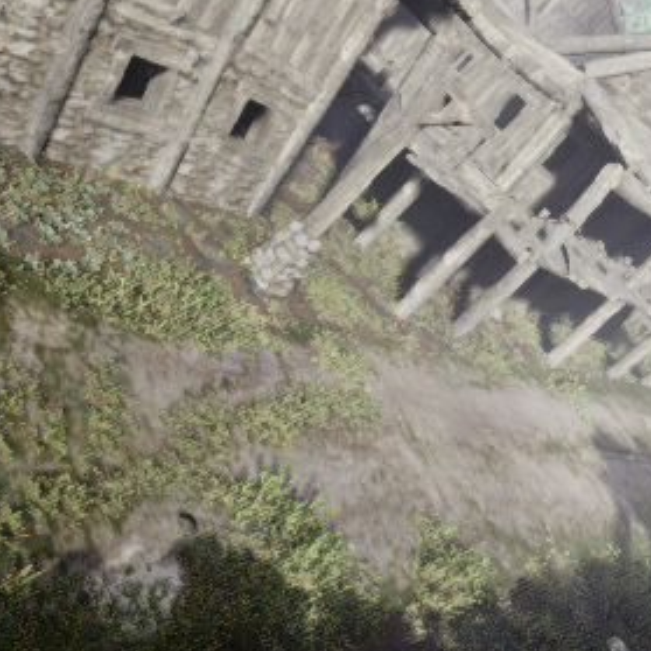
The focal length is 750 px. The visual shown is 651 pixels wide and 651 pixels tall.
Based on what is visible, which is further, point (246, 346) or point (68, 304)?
point (246, 346)

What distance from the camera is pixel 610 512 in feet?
55.6

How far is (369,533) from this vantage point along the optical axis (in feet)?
34.6

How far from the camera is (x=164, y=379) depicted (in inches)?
379

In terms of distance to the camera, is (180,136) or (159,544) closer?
(159,544)

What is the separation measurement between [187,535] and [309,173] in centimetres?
1278

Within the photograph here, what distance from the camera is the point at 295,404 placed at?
1116cm

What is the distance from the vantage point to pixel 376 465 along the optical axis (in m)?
11.8

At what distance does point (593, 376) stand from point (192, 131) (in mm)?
16429

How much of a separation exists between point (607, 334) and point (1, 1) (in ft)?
79.9

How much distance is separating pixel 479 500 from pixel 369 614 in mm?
4273

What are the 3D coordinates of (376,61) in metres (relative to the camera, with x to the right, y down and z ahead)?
(1.41, -7.76, 21.70)

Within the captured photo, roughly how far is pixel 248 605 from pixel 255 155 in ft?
26.9

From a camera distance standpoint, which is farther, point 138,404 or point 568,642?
point 568,642

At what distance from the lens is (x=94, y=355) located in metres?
8.95

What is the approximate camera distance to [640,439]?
22190 mm

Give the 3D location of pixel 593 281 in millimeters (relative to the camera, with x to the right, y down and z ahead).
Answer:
(6433, -1167, 19237)

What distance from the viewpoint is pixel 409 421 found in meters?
13.5

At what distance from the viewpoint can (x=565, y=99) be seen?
17.7 meters

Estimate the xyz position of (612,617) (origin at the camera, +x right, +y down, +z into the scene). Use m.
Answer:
(4.94, 5.09, 14.32)

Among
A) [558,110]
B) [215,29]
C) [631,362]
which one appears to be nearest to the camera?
[215,29]

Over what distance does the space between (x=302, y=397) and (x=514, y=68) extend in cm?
1153

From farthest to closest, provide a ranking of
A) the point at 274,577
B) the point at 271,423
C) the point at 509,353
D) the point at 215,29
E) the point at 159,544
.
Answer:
the point at 509,353 → the point at 215,29 → the point at 271,423 → the point at 274,577 → the point at 159,544
